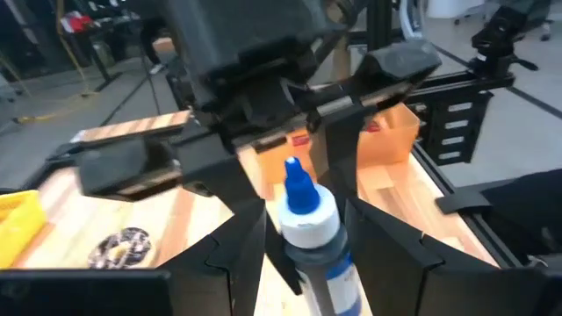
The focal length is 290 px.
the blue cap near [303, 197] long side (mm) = 23
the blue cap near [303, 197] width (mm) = 11
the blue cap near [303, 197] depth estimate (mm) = 115
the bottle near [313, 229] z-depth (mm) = 116
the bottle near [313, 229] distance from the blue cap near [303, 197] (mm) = 14
